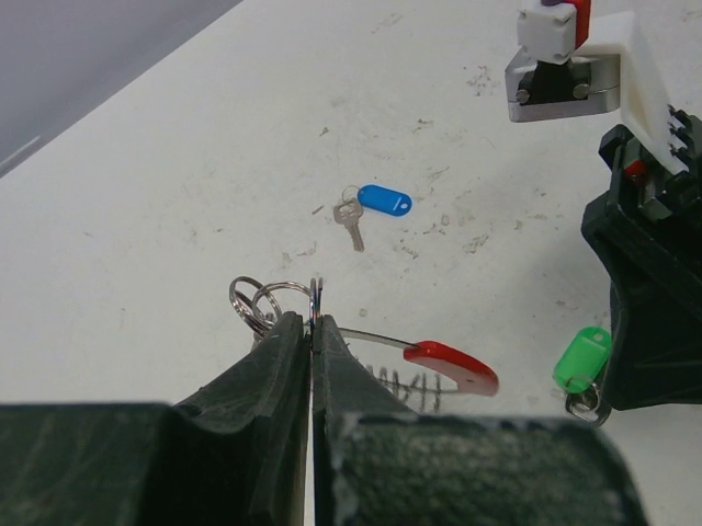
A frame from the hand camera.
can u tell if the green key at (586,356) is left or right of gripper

Right

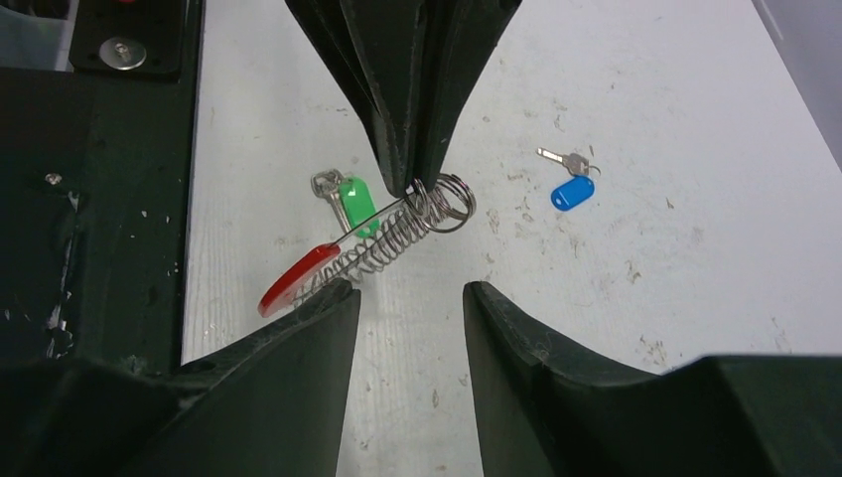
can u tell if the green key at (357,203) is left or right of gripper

Left

